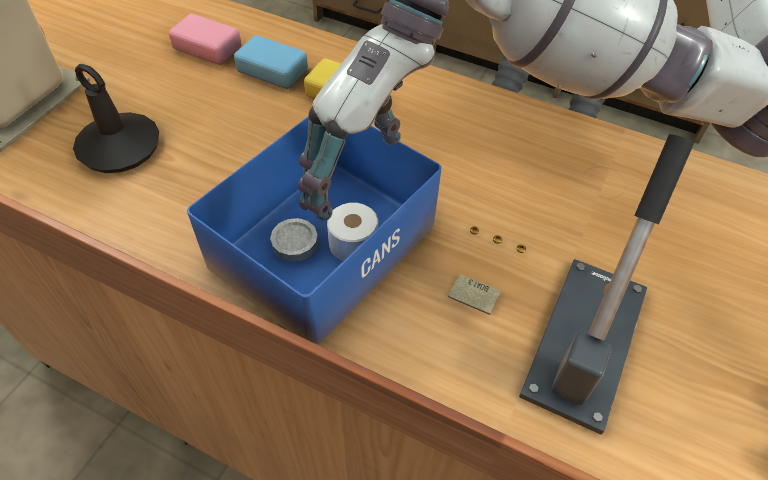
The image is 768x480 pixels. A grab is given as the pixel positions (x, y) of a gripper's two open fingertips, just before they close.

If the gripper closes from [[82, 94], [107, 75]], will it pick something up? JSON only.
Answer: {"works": true}

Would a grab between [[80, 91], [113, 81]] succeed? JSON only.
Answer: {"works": true}

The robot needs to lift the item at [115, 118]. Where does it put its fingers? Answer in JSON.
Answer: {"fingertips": [[79, 90], [112, 80]]}

